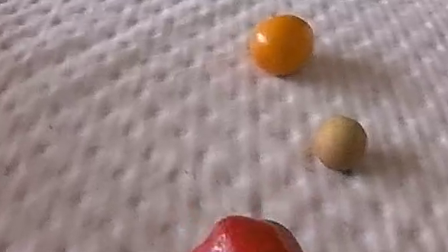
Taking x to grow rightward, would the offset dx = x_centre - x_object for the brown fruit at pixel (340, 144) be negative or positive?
negative
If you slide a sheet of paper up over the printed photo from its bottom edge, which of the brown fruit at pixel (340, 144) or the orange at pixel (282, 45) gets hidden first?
the brown fruit
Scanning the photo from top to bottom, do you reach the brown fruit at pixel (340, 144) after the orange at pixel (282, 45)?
yes
